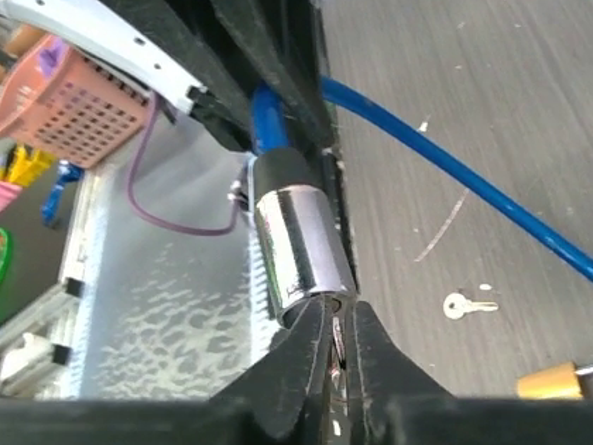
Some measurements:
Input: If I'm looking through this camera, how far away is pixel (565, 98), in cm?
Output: I'd say 43.9 cm.
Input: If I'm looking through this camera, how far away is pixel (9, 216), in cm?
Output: I'd say 140.1 cm.
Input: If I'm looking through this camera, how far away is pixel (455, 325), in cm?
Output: I'd say 42.0 cm.
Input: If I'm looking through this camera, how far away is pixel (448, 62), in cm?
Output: I'd say 55.4 cm.
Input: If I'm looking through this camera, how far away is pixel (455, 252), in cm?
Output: I'd say 44.9 cm.
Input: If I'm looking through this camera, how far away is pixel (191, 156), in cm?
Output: I'd say 84.7 cm.
